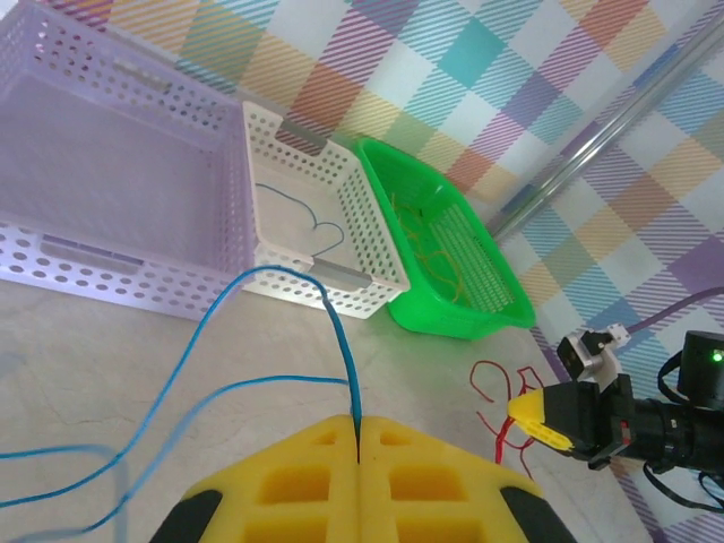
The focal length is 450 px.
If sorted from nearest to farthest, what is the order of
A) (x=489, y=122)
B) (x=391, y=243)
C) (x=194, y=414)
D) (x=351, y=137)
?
(x=194, y=414) → (x=391, y=243) → (x=351, y=137) → (x=489, y=122)

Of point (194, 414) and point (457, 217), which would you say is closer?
point (194, 414)

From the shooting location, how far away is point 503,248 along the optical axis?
107.5 cm

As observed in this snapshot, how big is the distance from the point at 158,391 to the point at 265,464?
33.7 centimetres

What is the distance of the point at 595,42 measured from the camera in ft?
2.509

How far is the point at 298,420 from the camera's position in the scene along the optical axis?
0.428 meters

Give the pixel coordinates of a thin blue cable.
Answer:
[338,332]

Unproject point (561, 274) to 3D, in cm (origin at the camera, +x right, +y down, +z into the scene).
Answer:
(44.2, 0.3, 94.8)

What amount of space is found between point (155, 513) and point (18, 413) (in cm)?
11.5

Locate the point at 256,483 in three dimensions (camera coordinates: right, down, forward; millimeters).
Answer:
(-15, 31, 65)

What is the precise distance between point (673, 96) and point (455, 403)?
75.1 centimetres

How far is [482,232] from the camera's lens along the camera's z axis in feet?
2.625

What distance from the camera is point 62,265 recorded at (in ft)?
1.123

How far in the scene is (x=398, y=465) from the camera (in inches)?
2.77

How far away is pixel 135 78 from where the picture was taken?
1.802 ft

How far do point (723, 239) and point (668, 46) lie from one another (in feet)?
1.226

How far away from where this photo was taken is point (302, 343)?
0.499m

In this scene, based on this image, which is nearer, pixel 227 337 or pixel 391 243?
pixel 227 337
